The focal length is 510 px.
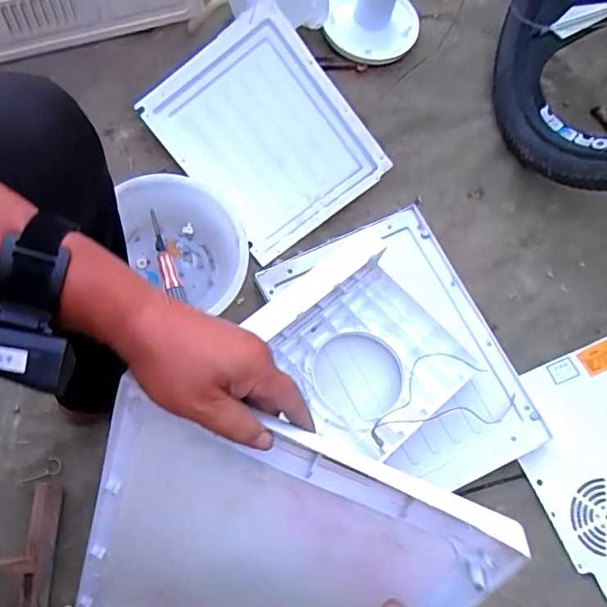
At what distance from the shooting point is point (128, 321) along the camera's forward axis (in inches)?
11.80

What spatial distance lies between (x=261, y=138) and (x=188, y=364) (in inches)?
27.77

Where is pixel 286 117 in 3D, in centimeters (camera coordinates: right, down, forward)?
(-3.7, -31.4, 93.8)

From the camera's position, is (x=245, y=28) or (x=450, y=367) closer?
(x=450, y=367)

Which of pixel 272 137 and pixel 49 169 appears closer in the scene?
pixel 49 169

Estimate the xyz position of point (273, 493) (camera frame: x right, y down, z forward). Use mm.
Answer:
(-25, 152, 384)

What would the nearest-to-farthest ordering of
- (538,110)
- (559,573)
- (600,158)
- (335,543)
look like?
(335,543) < (559,573) < (600,158) < (538,110)

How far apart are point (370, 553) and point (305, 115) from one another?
76.1 cm

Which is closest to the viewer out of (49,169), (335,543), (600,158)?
(335,543)

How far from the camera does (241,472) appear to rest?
0.379 metres

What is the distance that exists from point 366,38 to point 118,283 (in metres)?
0.880

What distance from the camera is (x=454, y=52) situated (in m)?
1.061

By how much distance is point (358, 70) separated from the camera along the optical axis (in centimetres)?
103.3

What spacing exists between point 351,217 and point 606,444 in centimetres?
54.1

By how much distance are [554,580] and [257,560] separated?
1.794 ft

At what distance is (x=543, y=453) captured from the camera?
806mm

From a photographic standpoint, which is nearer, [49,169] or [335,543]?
[335,543]

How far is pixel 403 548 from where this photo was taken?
14.71 inches

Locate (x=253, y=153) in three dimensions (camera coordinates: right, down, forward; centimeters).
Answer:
(-9.3, -25.4, 92.5)

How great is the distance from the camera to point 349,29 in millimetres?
1024

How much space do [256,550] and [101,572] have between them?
0.187 meters

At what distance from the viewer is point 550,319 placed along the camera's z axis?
2.943 feet

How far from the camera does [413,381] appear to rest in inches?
30.45
